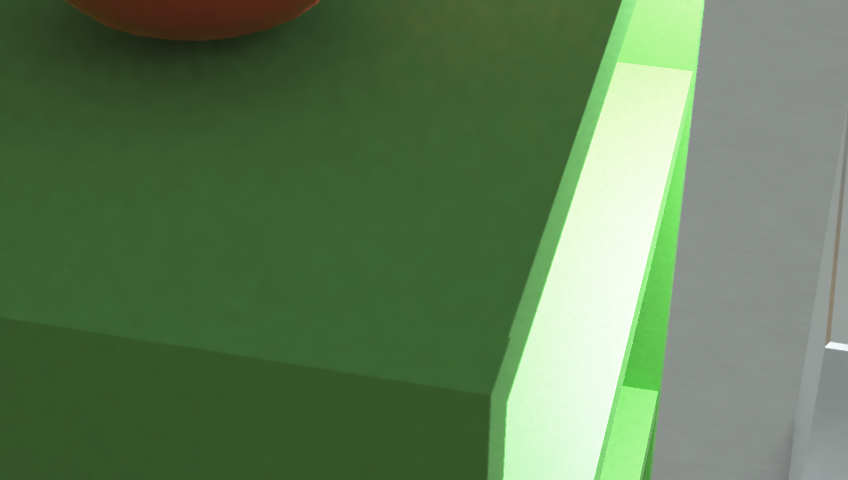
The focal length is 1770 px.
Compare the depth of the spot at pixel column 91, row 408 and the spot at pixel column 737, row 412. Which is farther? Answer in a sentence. As for the spot at pixel column 91, row 408 and the spot at pixel column 737, row 412, the farther away is the spot at pixel column 737, row 412.
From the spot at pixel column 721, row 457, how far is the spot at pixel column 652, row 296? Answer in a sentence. A straight line from the spot at pixel column 721, row 457 to the spot at pixel column 652, row 296 would be 1554 mm long.
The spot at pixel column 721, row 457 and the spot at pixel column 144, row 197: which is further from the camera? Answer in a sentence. In terms of distance to the camera, between the spot at pixel column 721, row 457 and the spot at pixel column 144, row 197 the larger belongs to the spot at pixel column 721, row 457.
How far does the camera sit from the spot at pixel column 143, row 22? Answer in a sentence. In camera coordinates, the spot at pixel column 143, row 22 has a depth of 327 mm.
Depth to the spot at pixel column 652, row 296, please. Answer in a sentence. The depth of the spot at pixel column 652, row 296 is 730 mm.
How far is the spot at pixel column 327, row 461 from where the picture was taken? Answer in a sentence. The estimated depth of the spot at pixel column 327, row 461 from the camera is 271 mm.
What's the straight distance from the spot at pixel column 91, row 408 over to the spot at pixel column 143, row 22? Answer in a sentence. The estimated distance from the spot at pixel column 143, row 22 to the spot at pixel column 91, row 408 is 83 mm.
